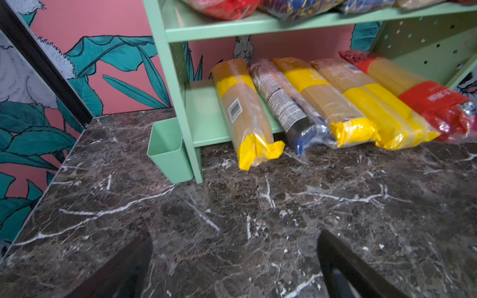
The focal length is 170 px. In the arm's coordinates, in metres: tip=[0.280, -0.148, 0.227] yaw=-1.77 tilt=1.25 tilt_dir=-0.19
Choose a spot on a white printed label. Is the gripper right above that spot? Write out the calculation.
White printed label: at (234, 109)
Where the gripper would land: (233, 291)
Gap right in the picture: about 0.003 m
Gap up in the picture: about 0.193 m
Picture right, in the arm's axes = (cos(yaw), sin(yaw)) = (cos(-1.77), sin(-1.77)) = (-0.198, -0.980)
Picture up, in the arm's axes = (-sin(yaw), cos(yaw)) = (0.980, -0.198)
Move = gap right * picture right + gap up * picture up = 0.003 * (-0.198, -0.980) + 0.193 * (0.980, -0.198) = (0.189, -0.041) m
Goal = tip + move = (0.280, -0.148) + (0.189, -0.041) = (0.469, -0.189) m
Length of the move = sqrt(0.189^2 + (-0.041)^2) = 0.193 m
Lined up (within 0.02 m)? 0.193 >= 0.02, so no
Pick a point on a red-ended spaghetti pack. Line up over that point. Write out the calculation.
Red-ended spaghetti pack: at (418, 96)
Where the gripper would land: (233, 291)
Gap right in the picture: about 0.317 m
Gap up in the picture: about 0.221 m
Picture right, in the arm's axes = (cos(yaw), sin(yaw)) = (cos(-1.77), sin(-1.77)) = (-0.198, -0.980)
Picture up, in the arm's axes = (-sin(yaw), cos(yaw)) = (0.980, -0.198)
Move = gap right * picture right + gap up * picture up = 0.317 * (-0.198, -0.980) + 0.221 * (0.980, -0.198) = (0.154, -0.354) m
Goal = tip + move = (0.280, -0.148) + (0.154, -0.354) = (0.434, -0.502) m
Length of the move = sqrt(0.154^2 + (-0.354)^2) = 0.386 m
Already lined up (within 0.02 m)? 0.386 >= 0.02, so no
